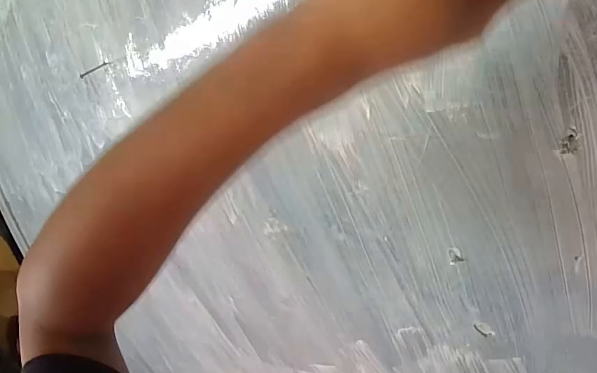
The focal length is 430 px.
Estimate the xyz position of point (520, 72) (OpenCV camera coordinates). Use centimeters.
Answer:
(19.0, -9.8, 32.8)

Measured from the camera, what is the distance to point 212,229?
66.4 centimetres

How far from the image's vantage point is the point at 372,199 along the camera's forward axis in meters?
0.481

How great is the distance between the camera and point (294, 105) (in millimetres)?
199

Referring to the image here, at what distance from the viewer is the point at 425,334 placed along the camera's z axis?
55.2 cm

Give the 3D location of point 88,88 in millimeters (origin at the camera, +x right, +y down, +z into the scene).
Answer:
(-384, -149, 687)

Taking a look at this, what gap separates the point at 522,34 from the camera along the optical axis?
12.18 inches

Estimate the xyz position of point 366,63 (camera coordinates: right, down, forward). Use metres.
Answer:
(0.029, -0.054, 0.184)

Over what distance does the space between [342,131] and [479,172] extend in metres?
0.150

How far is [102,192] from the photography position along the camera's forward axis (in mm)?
215

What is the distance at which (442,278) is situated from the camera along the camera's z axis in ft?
1.606

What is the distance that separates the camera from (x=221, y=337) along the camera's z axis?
84.5cm

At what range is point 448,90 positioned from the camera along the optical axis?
372 mm
